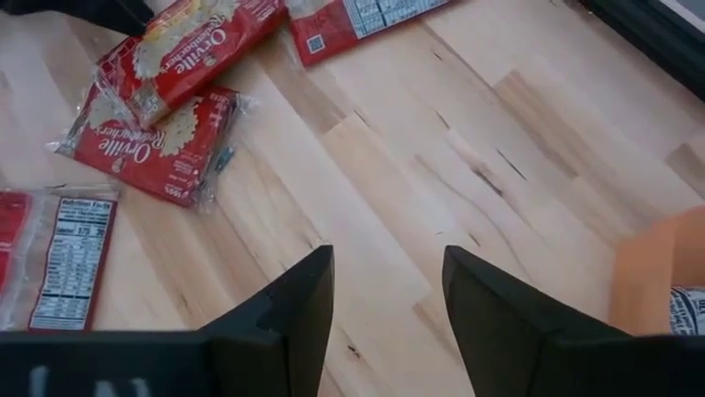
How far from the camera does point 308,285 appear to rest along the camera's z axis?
0.251 feet

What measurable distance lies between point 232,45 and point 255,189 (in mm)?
121

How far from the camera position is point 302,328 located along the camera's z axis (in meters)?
0.067

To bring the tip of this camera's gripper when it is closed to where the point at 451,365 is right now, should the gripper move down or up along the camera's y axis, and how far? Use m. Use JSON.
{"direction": "down", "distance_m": 0.092}

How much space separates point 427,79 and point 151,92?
9.06 inches

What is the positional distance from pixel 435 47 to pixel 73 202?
331mm

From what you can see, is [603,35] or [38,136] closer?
[603,35]

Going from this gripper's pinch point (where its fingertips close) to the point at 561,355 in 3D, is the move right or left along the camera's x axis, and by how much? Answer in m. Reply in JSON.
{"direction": "right", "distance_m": 0.021}

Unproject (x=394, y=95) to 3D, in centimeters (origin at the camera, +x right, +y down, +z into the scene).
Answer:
(3.1, -8.2, 28.1)

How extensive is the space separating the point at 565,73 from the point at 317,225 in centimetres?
21.6

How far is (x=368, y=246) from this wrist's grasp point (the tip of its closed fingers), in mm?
153

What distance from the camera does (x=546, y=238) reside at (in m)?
0.241

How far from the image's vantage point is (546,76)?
26.2cm

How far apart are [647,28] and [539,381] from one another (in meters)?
0.298

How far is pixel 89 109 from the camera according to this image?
0.329m

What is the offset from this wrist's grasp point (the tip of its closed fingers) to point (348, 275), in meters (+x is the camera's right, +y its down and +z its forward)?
(-0.016, 0.036, 0.151)

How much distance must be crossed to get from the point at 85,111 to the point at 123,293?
0.581 feet

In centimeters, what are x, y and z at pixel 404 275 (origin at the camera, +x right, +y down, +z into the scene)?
(3.5, 5.3, 25.3)

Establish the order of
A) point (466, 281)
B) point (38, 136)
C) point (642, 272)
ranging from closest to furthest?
point (466, 281) < point (642, 272) < point (38, 136)

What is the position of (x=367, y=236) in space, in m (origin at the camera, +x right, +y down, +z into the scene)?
(0.008, 0.027, 0.263)

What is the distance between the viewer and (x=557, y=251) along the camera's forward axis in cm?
23.8

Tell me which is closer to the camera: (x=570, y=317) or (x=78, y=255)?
(x=570, y=317)

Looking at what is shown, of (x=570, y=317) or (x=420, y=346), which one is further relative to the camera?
(x=420, y=346)

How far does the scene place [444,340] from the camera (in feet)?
0.787

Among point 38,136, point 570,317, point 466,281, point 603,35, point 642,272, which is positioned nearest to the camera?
point 570,317

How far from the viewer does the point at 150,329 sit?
0.922 feet

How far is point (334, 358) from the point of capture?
9.86 inches
